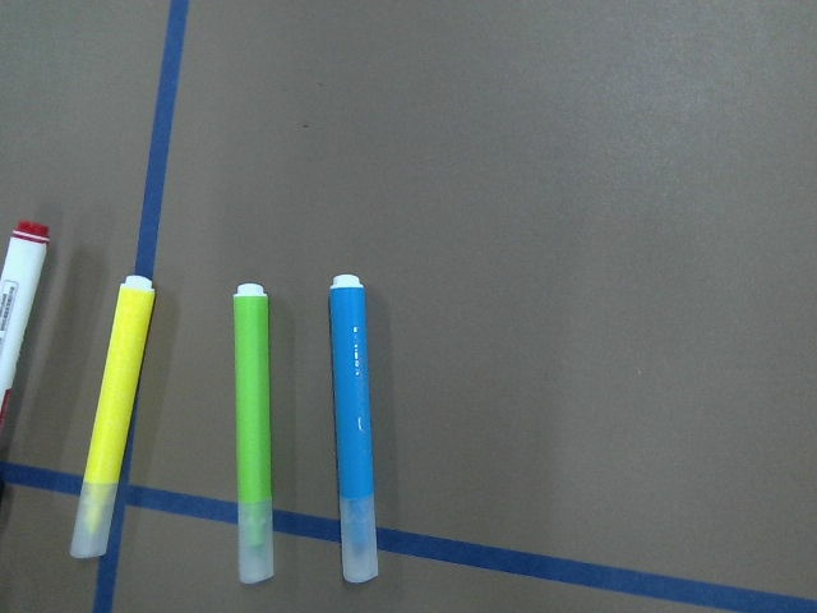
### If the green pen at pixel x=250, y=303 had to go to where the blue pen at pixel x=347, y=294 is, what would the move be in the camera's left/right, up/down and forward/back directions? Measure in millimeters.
Right: 45 mm, up: 4 mm, back: 6 mm.

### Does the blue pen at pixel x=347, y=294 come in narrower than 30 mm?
Yes.

